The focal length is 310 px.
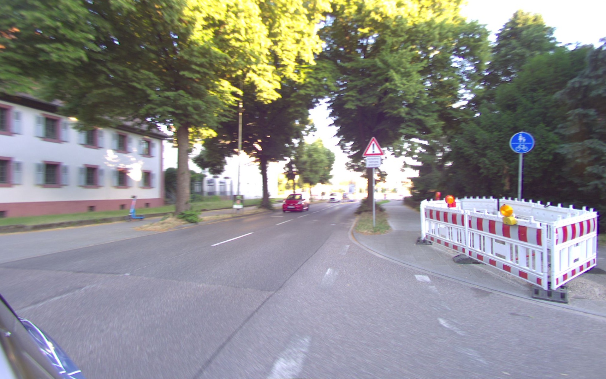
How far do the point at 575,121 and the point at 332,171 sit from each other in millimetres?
46044

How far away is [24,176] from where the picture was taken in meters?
19.4

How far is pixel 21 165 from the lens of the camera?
63.0 ft

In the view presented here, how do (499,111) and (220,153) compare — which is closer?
(499,111)

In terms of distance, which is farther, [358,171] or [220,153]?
[358,171]

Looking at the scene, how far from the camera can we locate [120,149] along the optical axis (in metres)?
27.3

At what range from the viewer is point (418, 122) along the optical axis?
58.4 feet

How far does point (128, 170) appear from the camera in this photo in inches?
1098

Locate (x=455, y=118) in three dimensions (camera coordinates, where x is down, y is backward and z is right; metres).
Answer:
(-4.59, -21.33, 10.68)

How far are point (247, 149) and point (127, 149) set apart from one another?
1157cm

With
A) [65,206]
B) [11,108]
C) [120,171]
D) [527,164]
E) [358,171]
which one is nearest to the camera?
[527,164]

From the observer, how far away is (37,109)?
20.3 metres

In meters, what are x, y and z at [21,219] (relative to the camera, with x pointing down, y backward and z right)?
(1.51, -15.95, -14.03)

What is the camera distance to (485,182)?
44.1ft

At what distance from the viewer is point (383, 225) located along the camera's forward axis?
14.2 meters

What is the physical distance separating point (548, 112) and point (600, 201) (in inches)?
129

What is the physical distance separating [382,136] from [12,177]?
2257 centimetres

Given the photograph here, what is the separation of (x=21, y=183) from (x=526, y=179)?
86.9ft

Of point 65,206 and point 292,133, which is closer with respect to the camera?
point 65,206

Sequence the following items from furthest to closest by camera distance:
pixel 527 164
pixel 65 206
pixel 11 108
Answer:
pixel 65 206 > pixel 11 108 > pixel 527 164

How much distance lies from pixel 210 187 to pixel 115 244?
41600mm

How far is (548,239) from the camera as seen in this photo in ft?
15.4

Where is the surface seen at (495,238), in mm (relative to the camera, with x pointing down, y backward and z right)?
(917, -5875, 3680)
